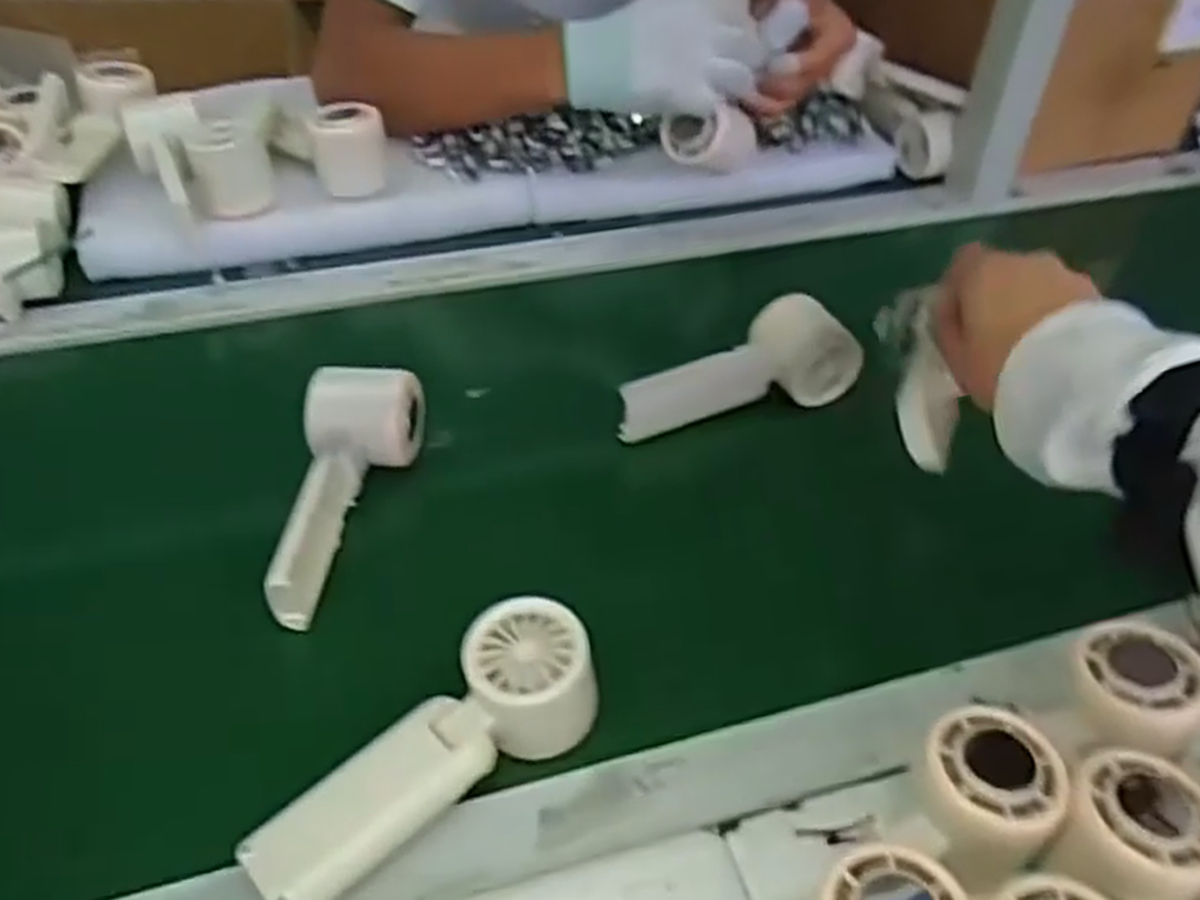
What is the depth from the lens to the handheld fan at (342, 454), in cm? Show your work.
Edge pixels: (364, 367), (304, 632)
Physical size across the line of sight ≈ 14.8 cm
Apparent size = √((364 - 304)² + (632 - 367)²) = 272 px
Focal length ≈ 990 px
Depth = focal length · physical size / apparent size = 990 · 14.8 / 272 = 53.9 cm
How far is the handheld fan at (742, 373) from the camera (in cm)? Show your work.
Edge pixels: (619, 392), (861, 344)
Physical size across the line of sight ≈ 15.8 cm
Apparent size = √((861 - 619)² + (392 - 344)²) = 247 px
Depth = focal length · physical size / apparent size = 990 · 15.8 / 247 = 63.3 cm
